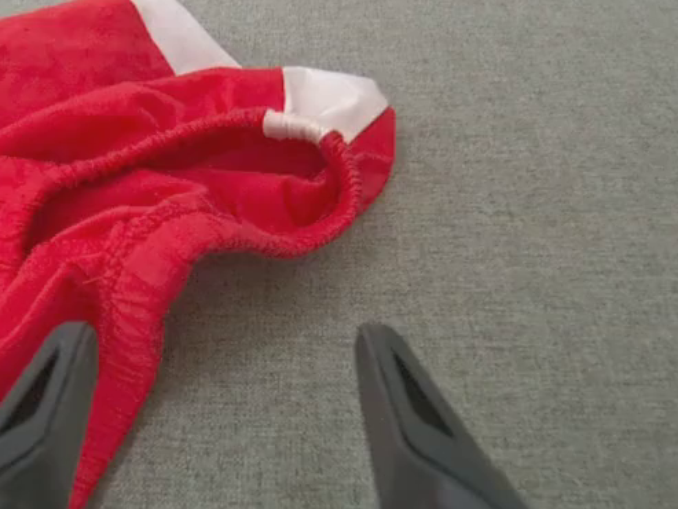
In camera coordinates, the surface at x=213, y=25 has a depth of 0.283 m.
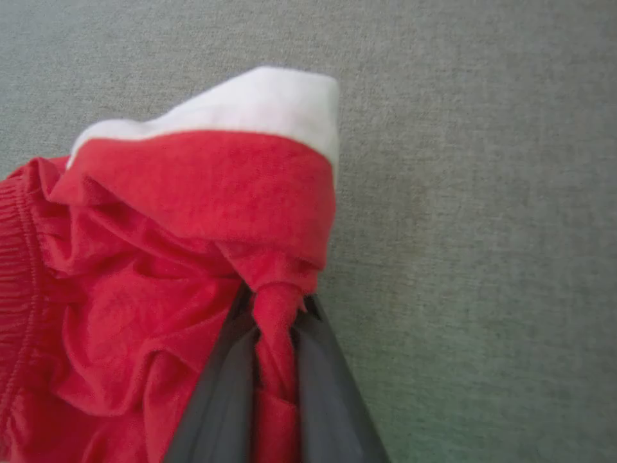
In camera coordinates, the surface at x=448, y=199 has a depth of 0.133 m.
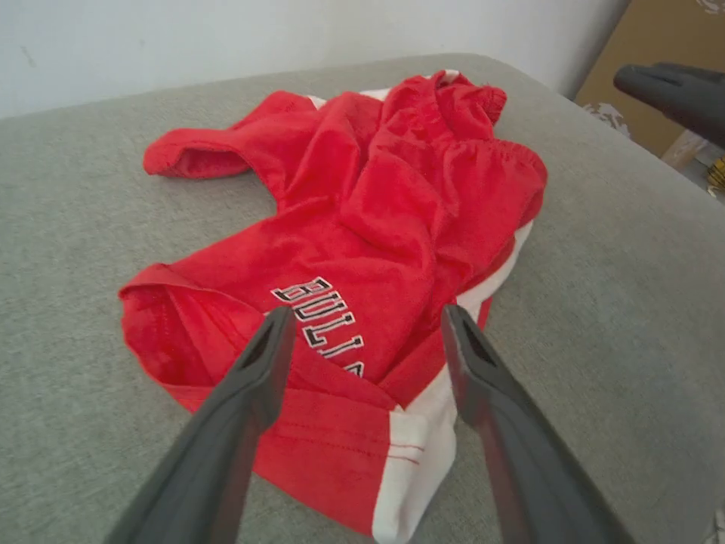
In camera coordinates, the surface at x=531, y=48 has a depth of 0.746 m.
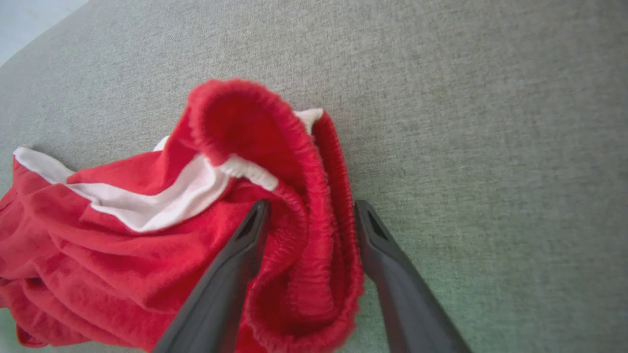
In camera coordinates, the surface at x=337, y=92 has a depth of 0.125 m.
